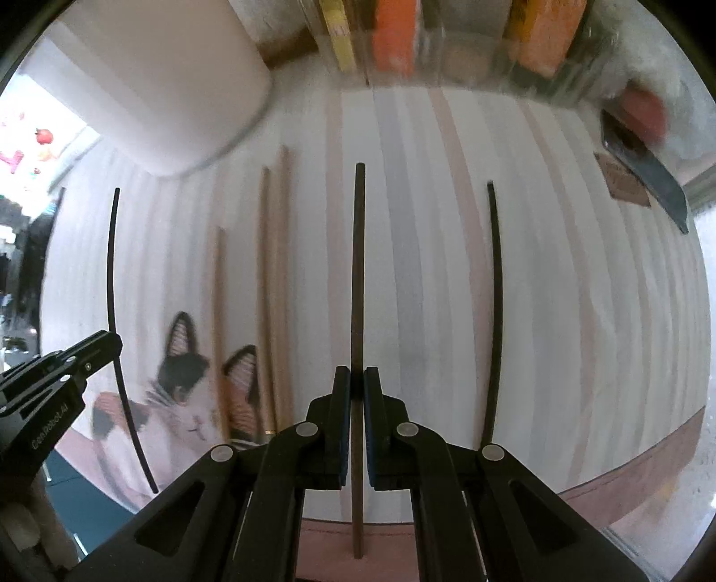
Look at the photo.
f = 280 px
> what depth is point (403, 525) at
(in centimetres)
15.8 centimetres.
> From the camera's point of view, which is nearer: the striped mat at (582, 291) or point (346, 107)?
The striped mat at (582, 291).
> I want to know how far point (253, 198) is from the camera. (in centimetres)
21.8 centimetres.
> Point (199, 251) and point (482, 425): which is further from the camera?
Point (199, 251).
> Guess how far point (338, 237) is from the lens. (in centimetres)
20.5 centimetres.
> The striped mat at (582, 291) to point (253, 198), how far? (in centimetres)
29.0 centimetres.
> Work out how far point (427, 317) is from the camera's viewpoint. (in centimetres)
18.9 centimetres.
